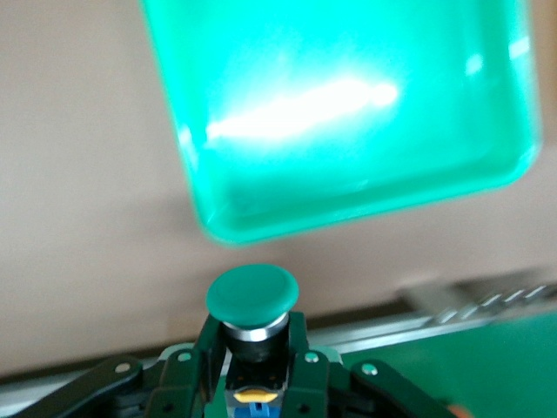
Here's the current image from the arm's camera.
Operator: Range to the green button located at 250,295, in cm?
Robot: Approximately 13.9 centimeters.
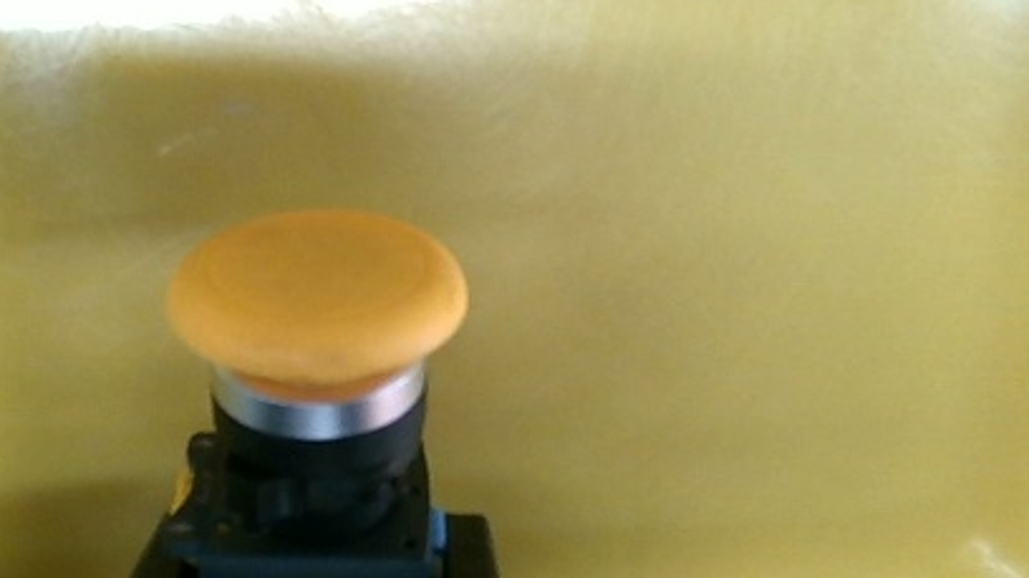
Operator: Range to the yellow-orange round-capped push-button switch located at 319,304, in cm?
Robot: Approximately 12.6 centimeters.
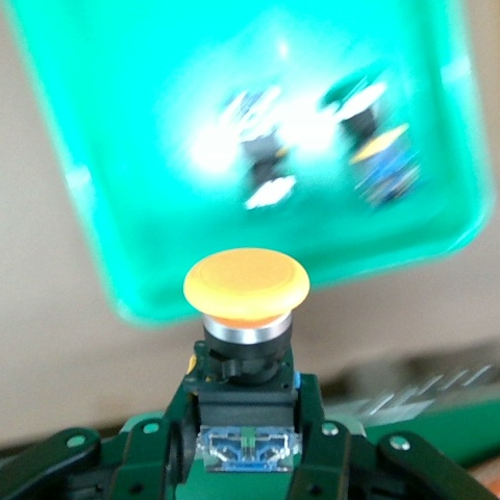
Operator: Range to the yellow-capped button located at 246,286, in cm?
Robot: Approximately 12.8 centimeters.
